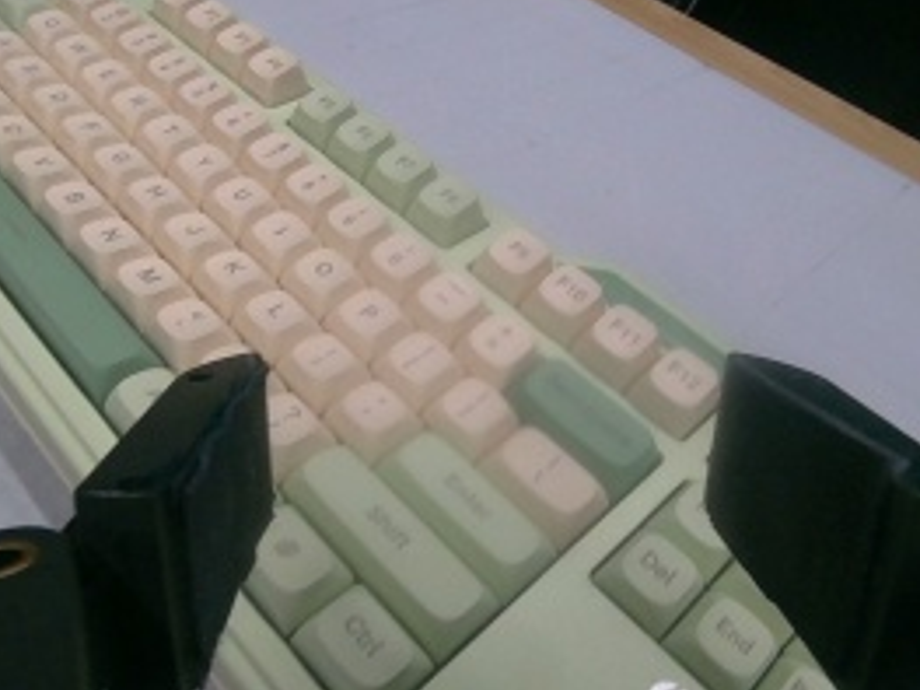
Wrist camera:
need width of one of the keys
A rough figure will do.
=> Around 15 mm across.
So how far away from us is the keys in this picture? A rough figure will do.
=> Looks like 165 mm.
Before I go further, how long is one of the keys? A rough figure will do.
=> 40 mm, roughly.
